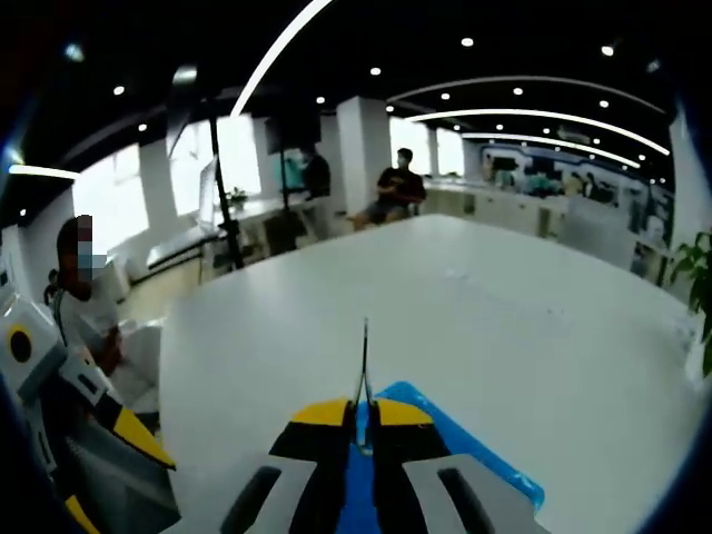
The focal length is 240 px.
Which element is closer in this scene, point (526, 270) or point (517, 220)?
point (526, 270)

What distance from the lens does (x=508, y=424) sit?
0.177 m

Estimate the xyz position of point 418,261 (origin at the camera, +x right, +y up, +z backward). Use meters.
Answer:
(0.148, 0.056, -0.570)

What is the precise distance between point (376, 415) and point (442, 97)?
5037 millimetres

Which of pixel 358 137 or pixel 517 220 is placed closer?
pixel 517 220

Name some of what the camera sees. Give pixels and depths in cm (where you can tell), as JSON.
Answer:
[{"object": "tweezers", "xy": [364, 357]}, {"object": "blue container", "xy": [478, 452], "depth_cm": 12.5}]

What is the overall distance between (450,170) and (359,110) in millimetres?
3141

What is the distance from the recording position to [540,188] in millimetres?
3561

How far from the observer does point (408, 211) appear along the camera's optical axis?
94.26 inches

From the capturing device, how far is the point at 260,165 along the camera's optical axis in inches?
136.07

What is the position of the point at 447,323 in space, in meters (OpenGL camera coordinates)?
(0.138, -0.060, -0.346)

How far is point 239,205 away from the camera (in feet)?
8.684

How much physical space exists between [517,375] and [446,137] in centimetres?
644.0

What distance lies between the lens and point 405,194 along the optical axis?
231.4 centimetres

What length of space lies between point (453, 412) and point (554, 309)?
31.0 cm

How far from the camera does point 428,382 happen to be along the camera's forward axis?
0.824 feet

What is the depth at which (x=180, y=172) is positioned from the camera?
2.673 m

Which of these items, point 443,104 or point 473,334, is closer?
point 473,334
